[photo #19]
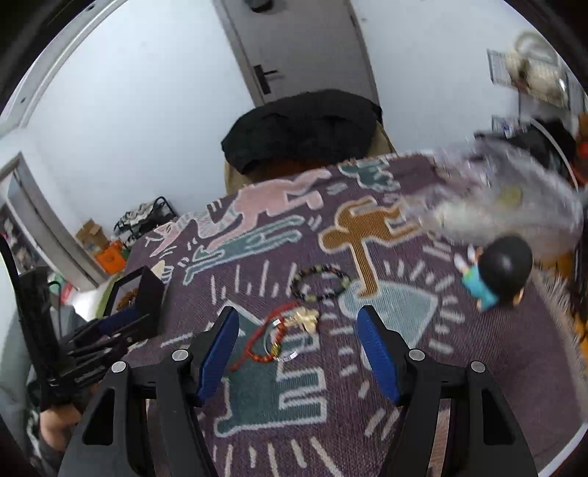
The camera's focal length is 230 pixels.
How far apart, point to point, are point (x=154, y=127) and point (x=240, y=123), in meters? 1.27
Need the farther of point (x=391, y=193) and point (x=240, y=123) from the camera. point (x=240, y=123)
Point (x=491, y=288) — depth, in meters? 0.16
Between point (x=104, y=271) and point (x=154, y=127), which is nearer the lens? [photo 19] point (x=154, y=127)
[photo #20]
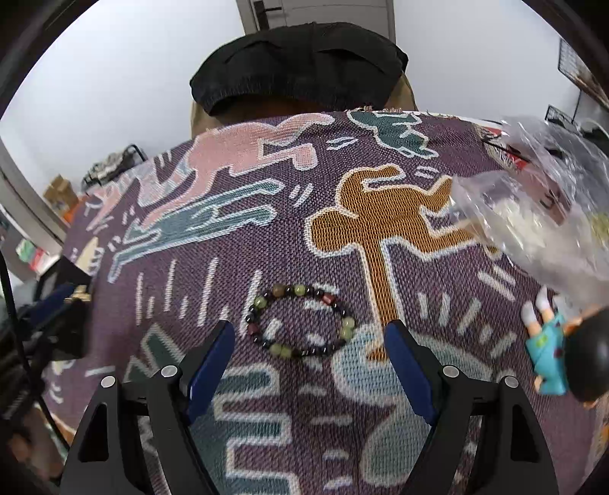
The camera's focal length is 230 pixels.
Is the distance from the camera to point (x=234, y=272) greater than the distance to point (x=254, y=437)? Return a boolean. true
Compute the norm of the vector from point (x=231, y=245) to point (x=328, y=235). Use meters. 0.09
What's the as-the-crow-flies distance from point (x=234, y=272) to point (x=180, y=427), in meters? 0.15
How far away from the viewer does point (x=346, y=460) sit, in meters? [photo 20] 0.10
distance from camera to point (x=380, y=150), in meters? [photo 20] 0.24
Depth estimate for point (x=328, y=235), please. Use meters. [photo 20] 0.19
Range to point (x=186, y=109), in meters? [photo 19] 1.26
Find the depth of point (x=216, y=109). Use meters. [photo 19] 1.31
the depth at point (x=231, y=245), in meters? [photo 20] 0.20
